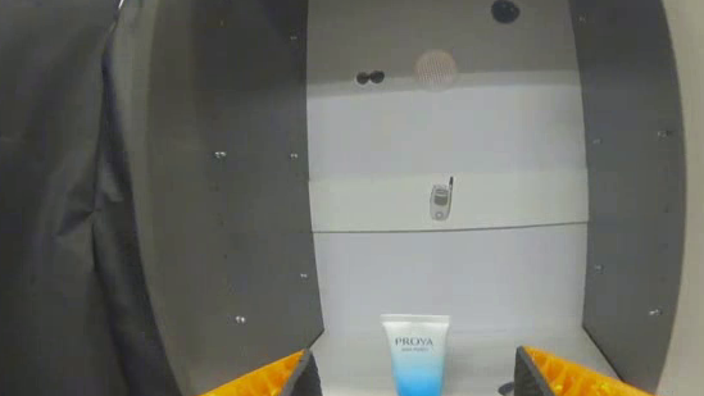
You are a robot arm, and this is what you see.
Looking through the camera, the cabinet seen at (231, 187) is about 35.5 cm away.
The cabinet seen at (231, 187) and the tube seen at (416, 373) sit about 23.0 cm from each other.
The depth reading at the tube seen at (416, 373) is 29.3 cm.
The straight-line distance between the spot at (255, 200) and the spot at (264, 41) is 19.1 cm.
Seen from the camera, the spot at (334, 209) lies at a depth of 52.4 cm.
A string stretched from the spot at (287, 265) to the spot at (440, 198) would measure 19.9 cm.
